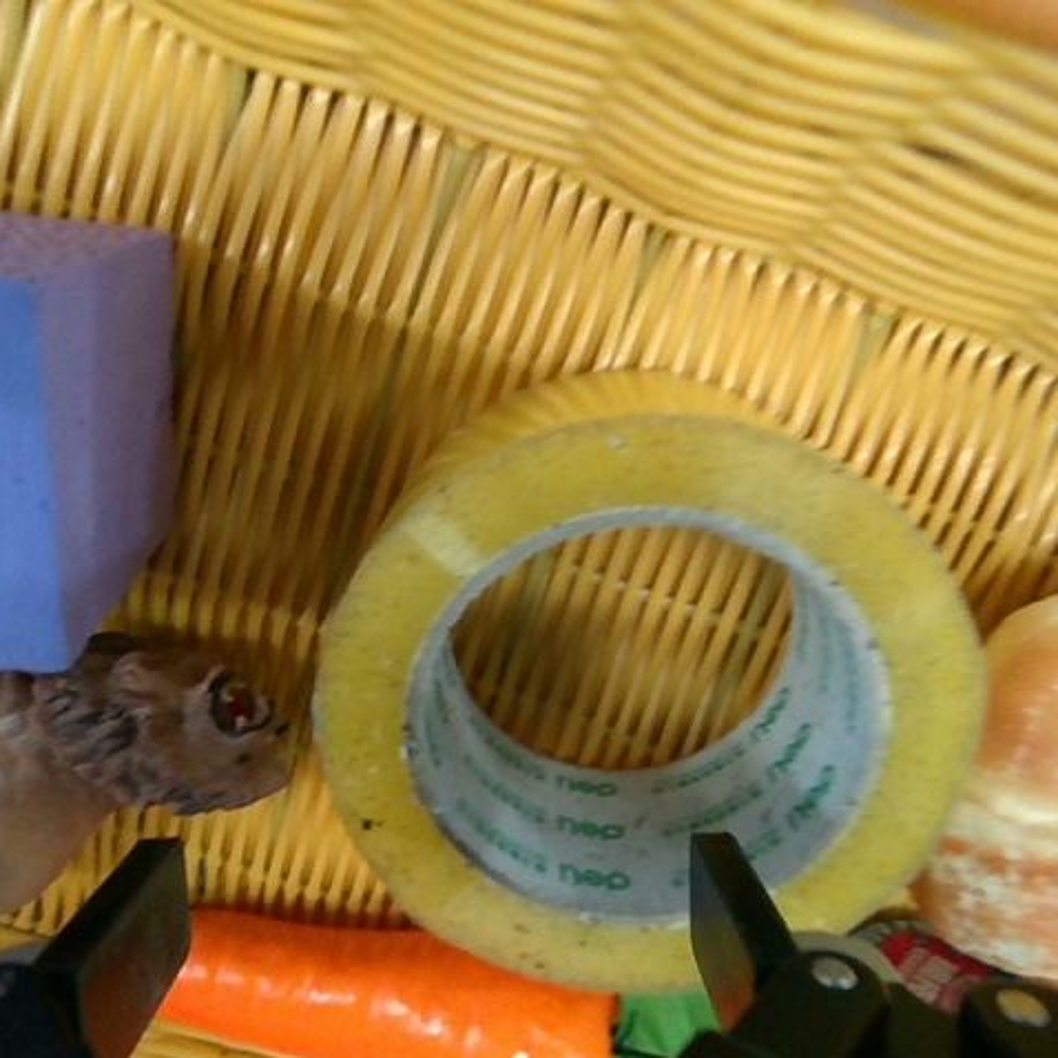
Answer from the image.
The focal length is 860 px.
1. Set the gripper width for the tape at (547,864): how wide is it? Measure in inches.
4.4 inches
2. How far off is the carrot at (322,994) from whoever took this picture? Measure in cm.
19.6 centimeters
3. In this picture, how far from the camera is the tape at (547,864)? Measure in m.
0.170 meters
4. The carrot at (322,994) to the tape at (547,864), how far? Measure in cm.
6.9 centimeters
